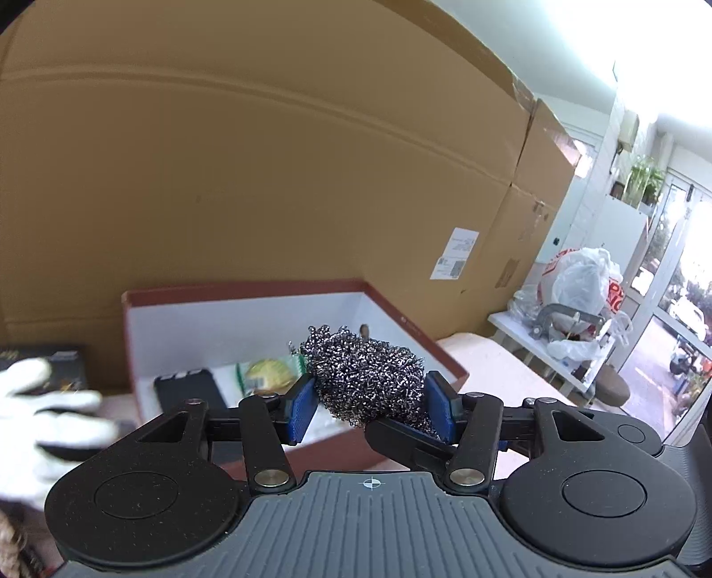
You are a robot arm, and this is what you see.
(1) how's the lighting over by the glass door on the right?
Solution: very bright, a bit overexposed
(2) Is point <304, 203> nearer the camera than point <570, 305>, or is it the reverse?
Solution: Point <304, 203>
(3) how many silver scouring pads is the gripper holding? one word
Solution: one
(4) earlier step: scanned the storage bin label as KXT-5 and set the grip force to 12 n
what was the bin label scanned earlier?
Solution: it was KXT-5
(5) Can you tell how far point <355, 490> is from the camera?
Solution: 5.7 cm
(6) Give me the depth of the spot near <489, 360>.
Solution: 57.8 cm
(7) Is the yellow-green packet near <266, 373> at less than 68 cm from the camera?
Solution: Yep
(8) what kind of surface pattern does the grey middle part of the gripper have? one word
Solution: ridged
